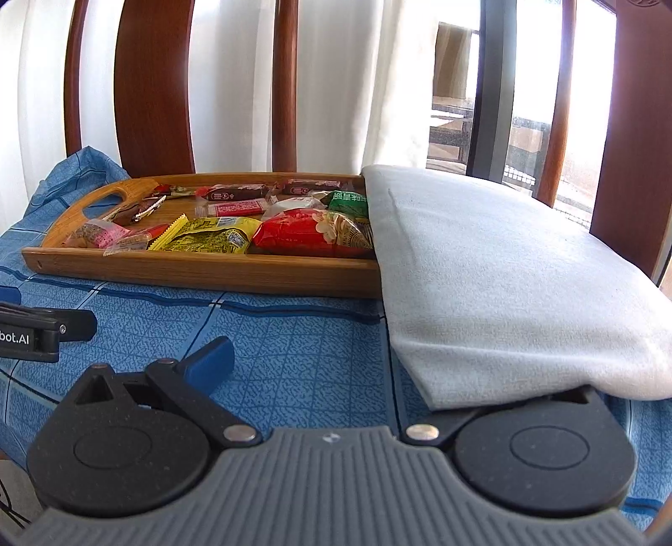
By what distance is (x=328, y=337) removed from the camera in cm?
16.7

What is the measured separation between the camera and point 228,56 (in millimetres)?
380

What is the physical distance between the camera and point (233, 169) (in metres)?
0.466

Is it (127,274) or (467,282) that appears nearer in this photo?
(467,282)

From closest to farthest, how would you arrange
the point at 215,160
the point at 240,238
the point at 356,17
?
1. the point at 240,238
2. the point at 356,17
3. the point at 215,160

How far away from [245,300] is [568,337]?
6.88 inches

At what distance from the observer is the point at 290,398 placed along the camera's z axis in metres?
0.130

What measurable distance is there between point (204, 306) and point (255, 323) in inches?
1.49

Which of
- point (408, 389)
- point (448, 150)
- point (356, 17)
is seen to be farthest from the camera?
point (448, 150)

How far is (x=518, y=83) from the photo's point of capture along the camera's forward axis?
1.513 feet

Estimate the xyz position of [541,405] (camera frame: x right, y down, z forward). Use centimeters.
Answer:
(4.9, 3.3, 5.6)

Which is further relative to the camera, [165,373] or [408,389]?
[408,389]

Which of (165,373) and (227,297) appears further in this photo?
(227,297)

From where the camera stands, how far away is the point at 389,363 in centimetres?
15.4

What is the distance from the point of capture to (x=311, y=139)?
0.460 meters

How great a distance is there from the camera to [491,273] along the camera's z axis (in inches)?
4.29

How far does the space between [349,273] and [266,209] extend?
0.502 feet

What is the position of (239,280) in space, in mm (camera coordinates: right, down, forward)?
(-58, 8, 191)

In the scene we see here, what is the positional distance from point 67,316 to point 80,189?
1.362 ft

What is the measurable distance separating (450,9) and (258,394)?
0.721 m

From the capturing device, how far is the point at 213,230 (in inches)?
8.83

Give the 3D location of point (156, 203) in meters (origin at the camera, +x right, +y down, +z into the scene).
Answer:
(-0.188, -0.069, 0.296)

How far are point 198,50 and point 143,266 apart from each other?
0.388 m
